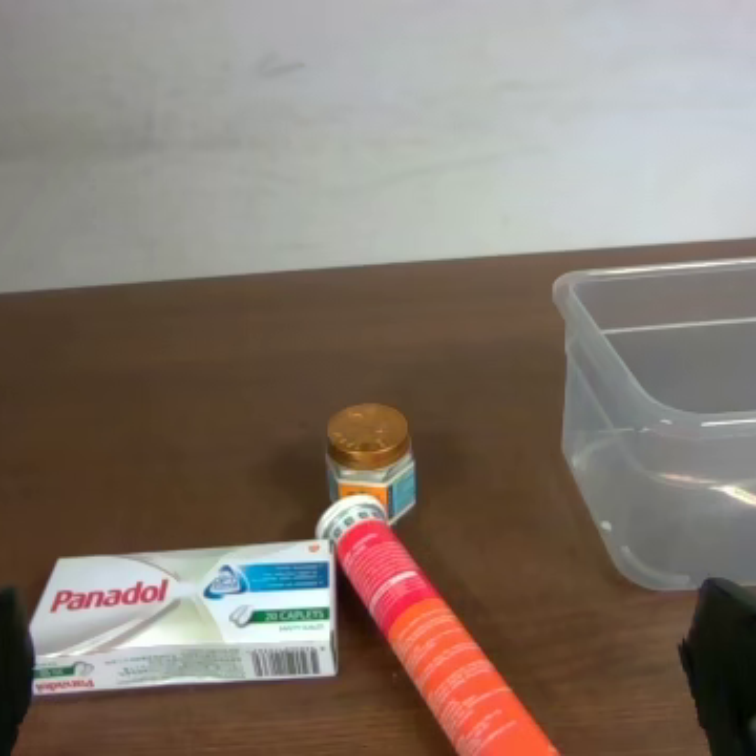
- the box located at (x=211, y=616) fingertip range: 0.189 m
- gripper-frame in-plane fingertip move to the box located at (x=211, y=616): 0.059 m to the left, 0.127 m down
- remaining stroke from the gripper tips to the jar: 0.198 m
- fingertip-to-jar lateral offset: 0.004 m to the right
